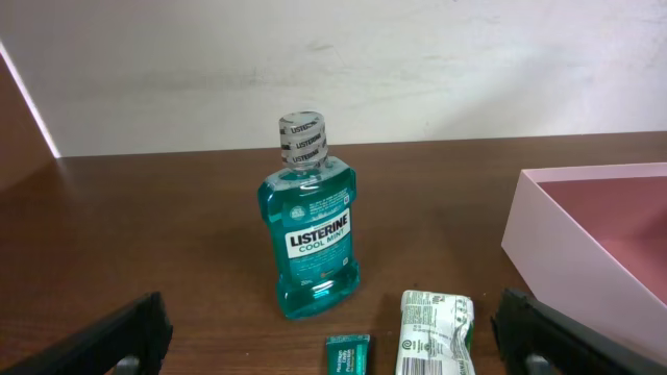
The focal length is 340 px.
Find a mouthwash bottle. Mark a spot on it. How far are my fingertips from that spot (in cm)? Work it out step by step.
Where the fingertips would meet: at (331, 307), depth ≈ 9.5 cm
Mouthwash bottle: at (306, 194), depth ≈ 23.8 cm
Ahead = object depth − fingertip depth = 23.8 − 9.5 = 14.3 cm
Right of the fingertips ≈ -1.8 cm
Down from the fingertips ≈ -2.9 cm
Straight-line distance = √(ahead² + right² + down²) = √(14.3² + (-1.8)² + (-2.9)²) = 14.7 cm
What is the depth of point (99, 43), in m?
0.540
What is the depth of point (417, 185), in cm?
48.2
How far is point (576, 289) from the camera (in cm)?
25.2
